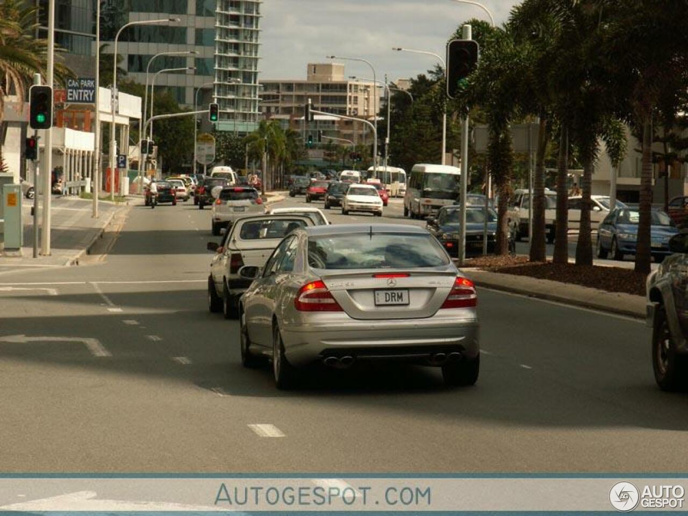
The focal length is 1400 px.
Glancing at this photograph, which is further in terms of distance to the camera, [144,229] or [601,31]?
[144,229]

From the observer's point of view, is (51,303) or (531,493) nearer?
(531,493)

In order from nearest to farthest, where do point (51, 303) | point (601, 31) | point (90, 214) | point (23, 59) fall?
point (51, 303) → point (601, 31) → point (23, 59) → point (90, 214)

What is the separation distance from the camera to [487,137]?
36.5 metres

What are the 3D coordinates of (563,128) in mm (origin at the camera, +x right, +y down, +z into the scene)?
(5072, -2999, 32281)

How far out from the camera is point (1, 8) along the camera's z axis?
6912 cm

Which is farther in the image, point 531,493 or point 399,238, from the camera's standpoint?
point 399,238

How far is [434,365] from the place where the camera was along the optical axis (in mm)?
12703

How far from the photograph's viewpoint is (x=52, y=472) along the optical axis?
889 centimetres

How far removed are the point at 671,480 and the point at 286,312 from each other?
16.4 ft

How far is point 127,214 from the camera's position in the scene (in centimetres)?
7231

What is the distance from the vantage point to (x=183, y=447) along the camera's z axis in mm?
9852

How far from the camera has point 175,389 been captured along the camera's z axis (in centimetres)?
1312

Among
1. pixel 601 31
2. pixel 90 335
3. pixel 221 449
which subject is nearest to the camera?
pixel 221 449

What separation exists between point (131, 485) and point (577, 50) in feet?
73.5

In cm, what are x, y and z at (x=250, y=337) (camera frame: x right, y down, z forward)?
(-99, 84, 1477)

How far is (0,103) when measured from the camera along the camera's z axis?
5728 cm

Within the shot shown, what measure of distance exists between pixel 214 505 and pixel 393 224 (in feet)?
21.3

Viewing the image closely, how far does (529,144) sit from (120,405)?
74.9 ft

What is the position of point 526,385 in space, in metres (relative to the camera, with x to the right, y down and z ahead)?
(1.75, 1.23, 13.43)

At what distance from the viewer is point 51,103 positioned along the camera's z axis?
36.8 metres

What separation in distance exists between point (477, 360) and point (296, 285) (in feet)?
6.02

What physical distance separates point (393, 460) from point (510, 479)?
100 cm
